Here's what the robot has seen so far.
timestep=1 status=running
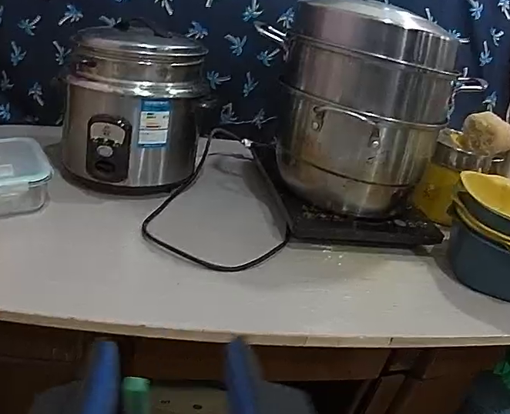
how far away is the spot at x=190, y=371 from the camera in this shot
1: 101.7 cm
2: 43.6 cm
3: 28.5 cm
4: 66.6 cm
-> 4
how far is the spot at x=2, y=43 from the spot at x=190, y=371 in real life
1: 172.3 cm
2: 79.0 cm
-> 2
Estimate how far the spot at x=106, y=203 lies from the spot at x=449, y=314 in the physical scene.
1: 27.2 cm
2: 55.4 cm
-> 2
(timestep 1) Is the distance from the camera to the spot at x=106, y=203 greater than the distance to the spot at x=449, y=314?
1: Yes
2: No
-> 1
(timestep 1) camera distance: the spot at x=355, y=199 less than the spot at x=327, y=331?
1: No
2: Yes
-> 1
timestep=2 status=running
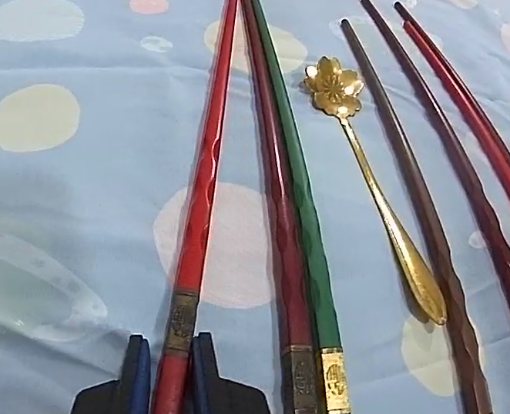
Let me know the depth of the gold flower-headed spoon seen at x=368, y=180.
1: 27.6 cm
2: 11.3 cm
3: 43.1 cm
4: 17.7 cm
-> 4
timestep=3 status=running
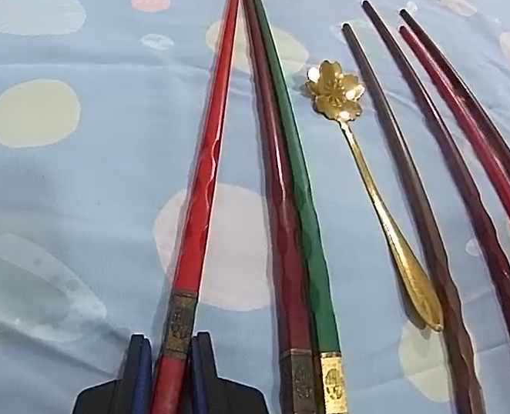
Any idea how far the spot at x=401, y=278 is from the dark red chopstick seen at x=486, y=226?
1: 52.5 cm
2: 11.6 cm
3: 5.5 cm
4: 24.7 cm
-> 3
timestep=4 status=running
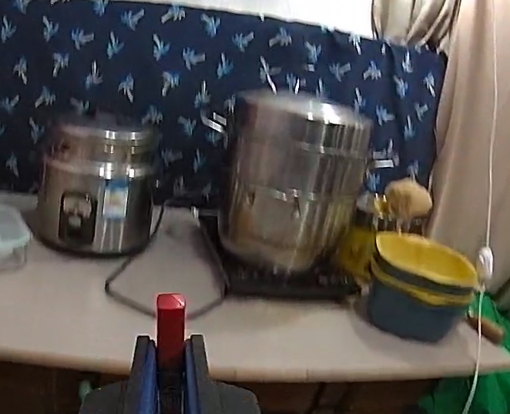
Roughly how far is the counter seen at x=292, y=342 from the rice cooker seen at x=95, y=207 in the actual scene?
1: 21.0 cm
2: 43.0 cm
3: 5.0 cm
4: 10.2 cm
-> 2
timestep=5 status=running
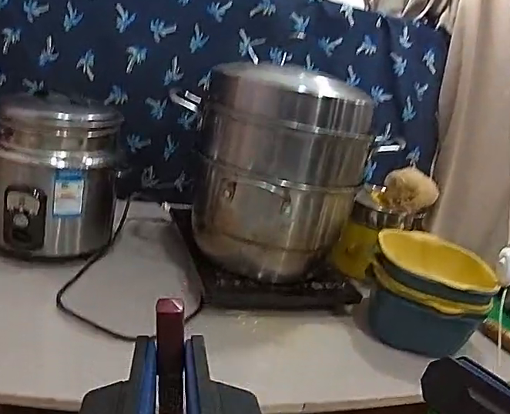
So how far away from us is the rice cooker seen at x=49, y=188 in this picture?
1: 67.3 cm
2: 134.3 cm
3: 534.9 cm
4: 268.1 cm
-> 1
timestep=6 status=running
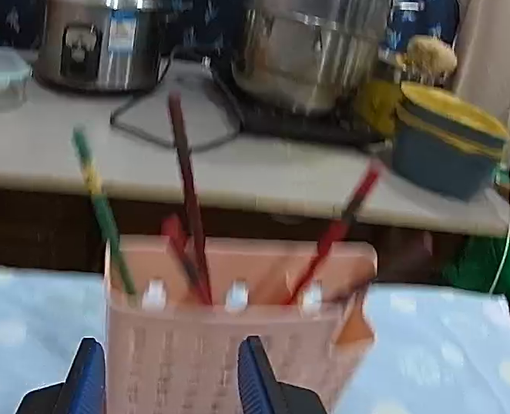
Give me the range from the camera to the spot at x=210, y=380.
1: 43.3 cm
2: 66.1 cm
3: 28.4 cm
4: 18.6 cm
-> 3
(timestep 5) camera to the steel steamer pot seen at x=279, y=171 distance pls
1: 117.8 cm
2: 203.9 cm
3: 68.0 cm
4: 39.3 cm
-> 3
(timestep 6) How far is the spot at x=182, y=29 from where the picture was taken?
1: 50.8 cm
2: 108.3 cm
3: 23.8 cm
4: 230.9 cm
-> 2
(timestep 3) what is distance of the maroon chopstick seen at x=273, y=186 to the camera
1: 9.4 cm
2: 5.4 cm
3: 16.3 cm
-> 3
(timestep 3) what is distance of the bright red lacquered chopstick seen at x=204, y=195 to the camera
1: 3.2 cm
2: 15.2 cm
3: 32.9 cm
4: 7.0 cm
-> 2
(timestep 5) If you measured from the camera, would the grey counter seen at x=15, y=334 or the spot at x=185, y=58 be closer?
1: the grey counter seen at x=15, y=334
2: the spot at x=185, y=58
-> 1
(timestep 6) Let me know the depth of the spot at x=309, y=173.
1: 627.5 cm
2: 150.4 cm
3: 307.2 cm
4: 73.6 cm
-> 4
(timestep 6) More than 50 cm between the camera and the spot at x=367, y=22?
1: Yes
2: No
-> 1
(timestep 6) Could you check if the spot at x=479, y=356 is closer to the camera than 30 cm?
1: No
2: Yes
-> 1
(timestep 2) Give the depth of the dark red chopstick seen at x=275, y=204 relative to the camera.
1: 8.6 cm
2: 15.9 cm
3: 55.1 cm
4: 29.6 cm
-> 2
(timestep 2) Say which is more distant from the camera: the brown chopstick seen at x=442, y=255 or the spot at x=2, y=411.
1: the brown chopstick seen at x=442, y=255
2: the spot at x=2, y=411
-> 1
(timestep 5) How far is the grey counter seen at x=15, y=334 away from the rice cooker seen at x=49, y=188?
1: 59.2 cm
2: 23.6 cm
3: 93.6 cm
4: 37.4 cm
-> 2
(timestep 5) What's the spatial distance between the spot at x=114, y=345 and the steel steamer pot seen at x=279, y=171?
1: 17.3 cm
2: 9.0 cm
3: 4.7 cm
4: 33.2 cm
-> 4
